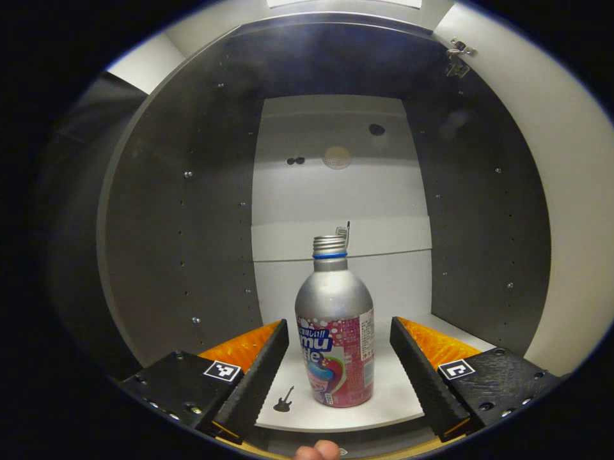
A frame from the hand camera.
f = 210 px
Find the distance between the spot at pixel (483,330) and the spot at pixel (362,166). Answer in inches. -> Just about 15.1 inches.
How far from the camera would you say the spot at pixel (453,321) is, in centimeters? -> I'd say 24.8 centimeters.
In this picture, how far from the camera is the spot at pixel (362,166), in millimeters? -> 367 millimeters.
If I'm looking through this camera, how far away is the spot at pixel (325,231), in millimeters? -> Somewhere near 350 millimeters.
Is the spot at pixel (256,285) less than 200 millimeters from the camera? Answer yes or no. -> No.
